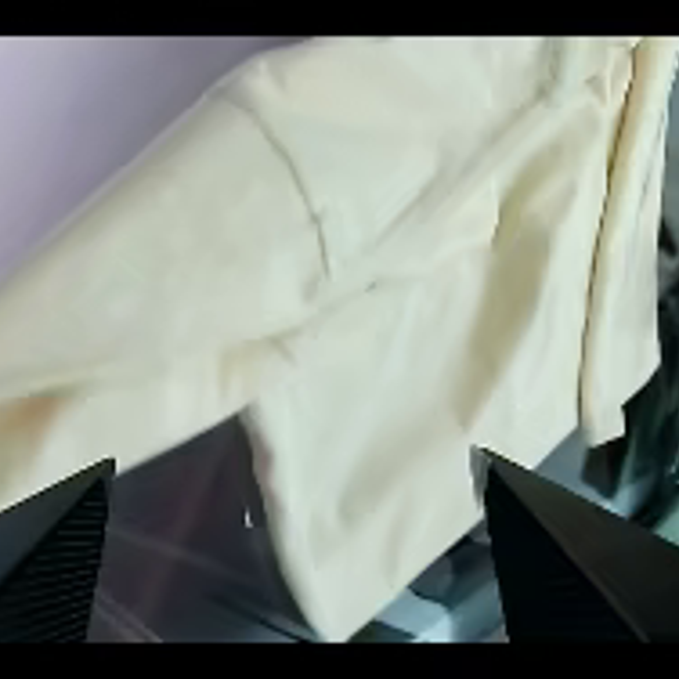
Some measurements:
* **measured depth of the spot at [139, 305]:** 27 cm
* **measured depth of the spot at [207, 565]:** 36 cm
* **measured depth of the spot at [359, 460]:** 41 cm
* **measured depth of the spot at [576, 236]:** 49 cm
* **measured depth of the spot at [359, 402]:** 40 cm
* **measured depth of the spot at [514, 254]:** 46 cm
